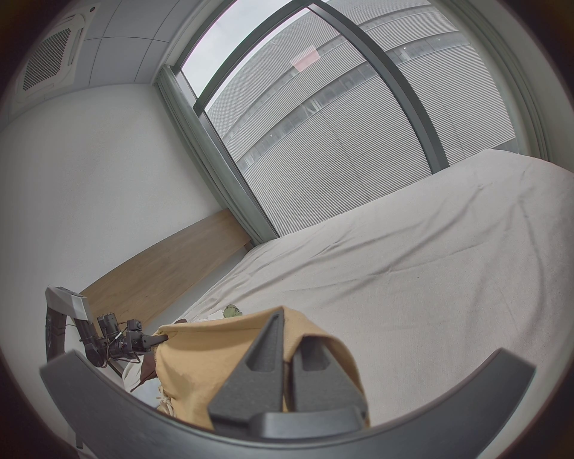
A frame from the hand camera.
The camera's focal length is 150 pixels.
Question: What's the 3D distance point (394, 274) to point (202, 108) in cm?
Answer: 202.4

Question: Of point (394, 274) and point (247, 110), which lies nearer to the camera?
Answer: point (394, 274)

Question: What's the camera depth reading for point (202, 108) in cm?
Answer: 125.1

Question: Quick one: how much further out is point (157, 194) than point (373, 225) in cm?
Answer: 43.9

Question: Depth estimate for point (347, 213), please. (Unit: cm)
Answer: 91.9

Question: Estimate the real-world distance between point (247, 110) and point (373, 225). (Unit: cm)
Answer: 133.1

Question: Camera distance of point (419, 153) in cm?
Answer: 74.1

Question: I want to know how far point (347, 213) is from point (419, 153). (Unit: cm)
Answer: 65.1

